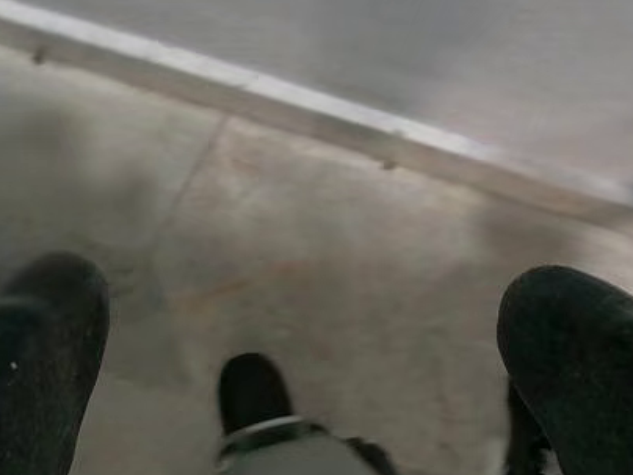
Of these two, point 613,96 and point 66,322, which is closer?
point 66,322

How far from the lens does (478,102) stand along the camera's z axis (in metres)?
0.488

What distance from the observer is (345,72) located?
1.656ft

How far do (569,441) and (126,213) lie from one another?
1.885ft

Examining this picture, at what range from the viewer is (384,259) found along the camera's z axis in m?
0.634

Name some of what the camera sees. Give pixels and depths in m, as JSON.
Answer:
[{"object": "baseboard", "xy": [229, 87], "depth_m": 0.588}, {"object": "stone floor", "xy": [274, 253], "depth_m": 0.627}]

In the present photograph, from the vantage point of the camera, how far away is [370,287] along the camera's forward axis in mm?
641

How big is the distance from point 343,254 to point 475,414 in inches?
8.03

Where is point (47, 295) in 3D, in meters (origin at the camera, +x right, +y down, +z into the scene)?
(-0.034, 0.007, 0.079)

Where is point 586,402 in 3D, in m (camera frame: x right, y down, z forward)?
(0.034, 0.021, 0.083)

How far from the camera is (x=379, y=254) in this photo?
635mm

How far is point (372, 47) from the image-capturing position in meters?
0.445

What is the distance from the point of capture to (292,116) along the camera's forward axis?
610 millimetres

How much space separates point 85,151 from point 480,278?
16.07 inches

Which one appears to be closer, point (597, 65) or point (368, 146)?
point (597, 65)

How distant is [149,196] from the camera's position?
61.8cm

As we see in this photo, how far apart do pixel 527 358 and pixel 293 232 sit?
536mm

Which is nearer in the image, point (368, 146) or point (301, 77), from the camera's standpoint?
point (301, 77)
